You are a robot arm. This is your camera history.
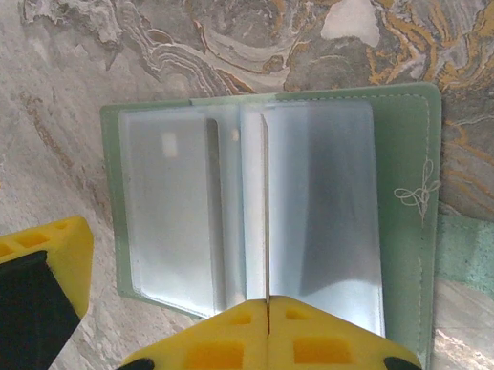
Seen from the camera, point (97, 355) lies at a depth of 0.247 m.
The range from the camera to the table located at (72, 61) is 0.219 m.
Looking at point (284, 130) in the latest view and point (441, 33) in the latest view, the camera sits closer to point (441, 33) in the latest view.
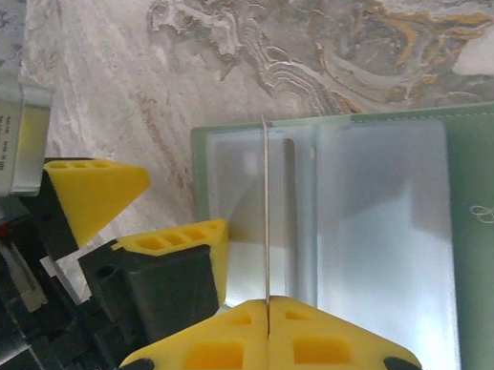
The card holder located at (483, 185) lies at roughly 0.120 m from the camera.
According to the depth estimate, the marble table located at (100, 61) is 0.322 m from the camera.
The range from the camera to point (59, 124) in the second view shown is 0.397 m.
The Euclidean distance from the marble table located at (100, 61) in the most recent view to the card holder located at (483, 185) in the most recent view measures 0.306 m.
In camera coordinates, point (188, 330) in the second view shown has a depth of 0.076 m.
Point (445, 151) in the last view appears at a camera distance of 0.125 m.
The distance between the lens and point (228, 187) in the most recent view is 0.204 m.
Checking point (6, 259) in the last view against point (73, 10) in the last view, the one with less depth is point (6, 259) in the last view.
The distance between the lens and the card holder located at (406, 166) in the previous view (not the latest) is 0.120 m.
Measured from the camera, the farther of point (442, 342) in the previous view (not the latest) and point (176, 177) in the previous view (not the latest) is point (176, 177) in the previous view (not the latest).
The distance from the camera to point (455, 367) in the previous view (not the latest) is 0.122 m.
